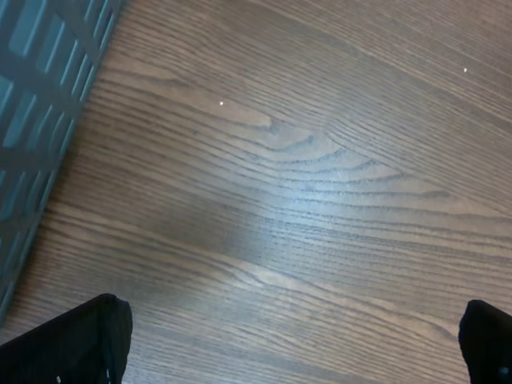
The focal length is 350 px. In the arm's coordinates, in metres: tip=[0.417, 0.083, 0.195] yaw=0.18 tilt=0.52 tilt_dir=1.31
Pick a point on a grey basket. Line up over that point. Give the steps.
Grey basket: at (27, 43)
Spot straight below the gripper: (234, 234)
Gap right in the image ≈ -0.092 m
Gap up in the image ≈ 0.092 m
Image right, in the arm's axes = (cos(yaw), sin(yaw)) = (cos(0.18), sin(0.18)) = (0.984, 0.179)
Image up, in the arm's axes = (-sin(yaw), cos(yaw)) = (-0.179, 0.984)
Move = gap right * image right + gap up * image up = -0.092 * (0.984, 0.179) + 0.092 * (-0.179, 0.984) = (-0.107, 0.074) m
New position = tip + move = (0.417, 0.083) + (-0.107, 0.074) = (0.310, 0.157) m
Length of the move = sqrt((-0.107)^2 + 0.074^2) = 0.130 m
Lined up before the move (within 0.02 m)? 0.130 >= 0.02, so no
